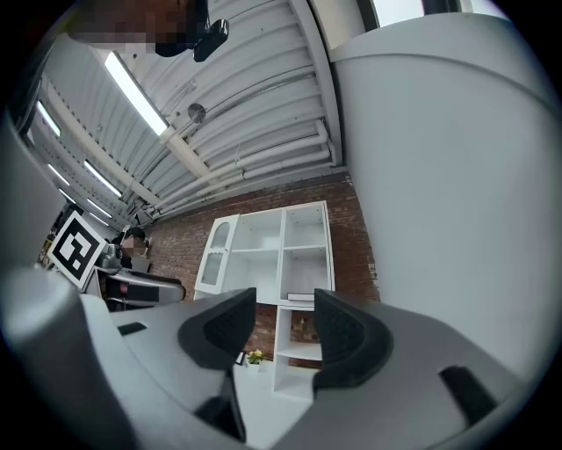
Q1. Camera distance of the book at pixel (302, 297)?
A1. 60.4cm

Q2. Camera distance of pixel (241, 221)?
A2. 111.0cm

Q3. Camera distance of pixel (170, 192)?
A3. 239.0cm

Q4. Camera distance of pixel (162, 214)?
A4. 242.4cm

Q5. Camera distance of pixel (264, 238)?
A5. 120.3cm

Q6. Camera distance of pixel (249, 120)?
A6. 130.0cm

